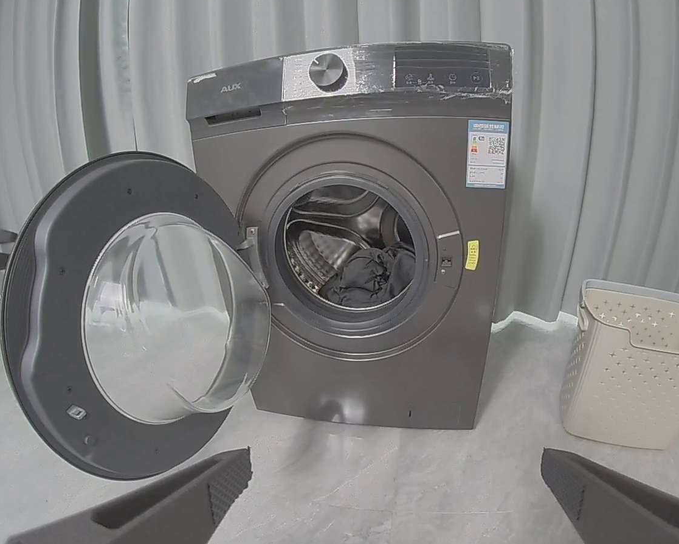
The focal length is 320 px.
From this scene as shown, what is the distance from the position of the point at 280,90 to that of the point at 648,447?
45.53 inches

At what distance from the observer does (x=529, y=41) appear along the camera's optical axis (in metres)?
0.760

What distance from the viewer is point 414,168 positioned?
51.1 cm

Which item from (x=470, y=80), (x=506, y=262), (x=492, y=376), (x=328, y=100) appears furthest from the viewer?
(x=506, y=262)

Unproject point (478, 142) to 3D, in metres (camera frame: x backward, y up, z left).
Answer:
(-0.461, 0.215, -0.220)

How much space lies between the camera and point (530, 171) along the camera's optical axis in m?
0.965

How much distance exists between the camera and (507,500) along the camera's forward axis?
0.508 meters

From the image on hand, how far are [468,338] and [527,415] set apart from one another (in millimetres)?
375

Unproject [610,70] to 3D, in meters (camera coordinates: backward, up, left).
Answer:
(-0.715, 0.709, -0.873)

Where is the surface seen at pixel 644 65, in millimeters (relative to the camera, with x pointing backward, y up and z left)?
(-660, 752, -1009)

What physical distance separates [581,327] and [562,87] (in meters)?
0.811

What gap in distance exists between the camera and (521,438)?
648 mm

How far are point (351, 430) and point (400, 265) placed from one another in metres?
0.452

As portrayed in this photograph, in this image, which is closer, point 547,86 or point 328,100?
point 328,100

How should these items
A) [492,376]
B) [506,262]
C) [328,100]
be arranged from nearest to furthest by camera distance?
[328,100]
[492,376]
[506,262]

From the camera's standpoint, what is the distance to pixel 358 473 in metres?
0.647

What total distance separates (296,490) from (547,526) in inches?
21.71

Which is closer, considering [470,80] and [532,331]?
[470,80]

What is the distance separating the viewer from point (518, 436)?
2.154ft

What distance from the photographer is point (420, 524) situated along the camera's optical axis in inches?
19.88

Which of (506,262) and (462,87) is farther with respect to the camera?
(506,262)

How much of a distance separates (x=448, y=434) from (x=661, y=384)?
1.751 ft

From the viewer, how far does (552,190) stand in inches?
37.66
